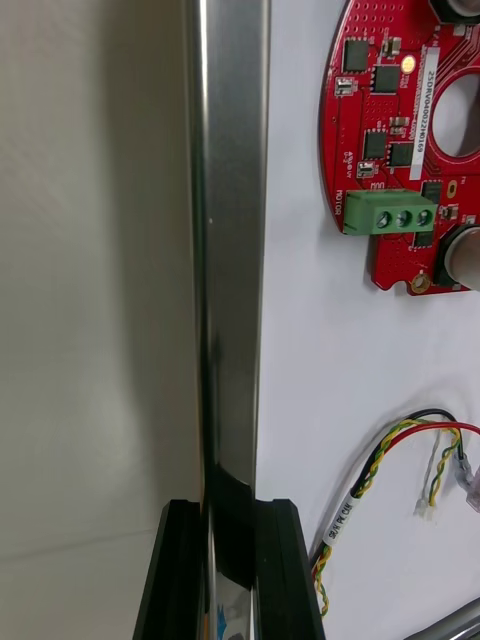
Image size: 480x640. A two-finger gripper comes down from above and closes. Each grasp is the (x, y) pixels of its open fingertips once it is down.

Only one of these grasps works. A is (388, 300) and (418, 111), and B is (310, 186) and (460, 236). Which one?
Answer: A

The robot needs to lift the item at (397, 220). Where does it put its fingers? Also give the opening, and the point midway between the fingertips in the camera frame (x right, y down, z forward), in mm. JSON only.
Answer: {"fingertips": [[381, 267], [399, 155]], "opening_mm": 33, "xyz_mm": [48, -31, 118]}

